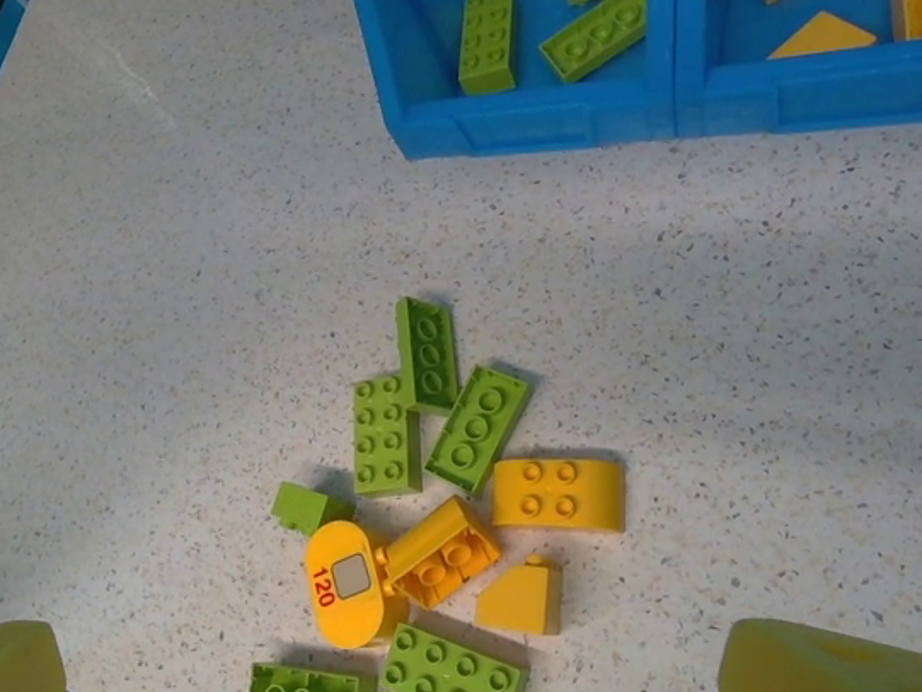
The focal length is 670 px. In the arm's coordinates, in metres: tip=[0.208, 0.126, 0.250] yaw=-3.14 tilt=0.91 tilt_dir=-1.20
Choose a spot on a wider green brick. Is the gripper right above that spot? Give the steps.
Wider green brick: pixel (428, 343)
Where the gripper would land: (617, 657)
Gap right in the image ≈ -0.078 m
Gap up in the image ≈ 0.164 m
Image right, in the arm's axes = (cos(yaw), sin(yaw)) = (cos(-3.14), sin(-3.14)) = (-1.000, -0.002)
Image up, in the arm's axes = (-sin(yaw), cos(yaw)) = (0.002, -1.000)
Move = gap right × image right + gap up × image up = -0.078 × (-1.000, -0.002) + 0.164 × (0.002, -1.000) = (0.078, -0.164) m
New position = tip + move = (0.208, 0.126) + (0.078, -0.164) = (0.286, -0.038) m
Distance to move = √(0.078² + (-0.164)²) = 0.182 m
Lined up (within 0.02 m)? 0.182 ≥ 0.02, so no
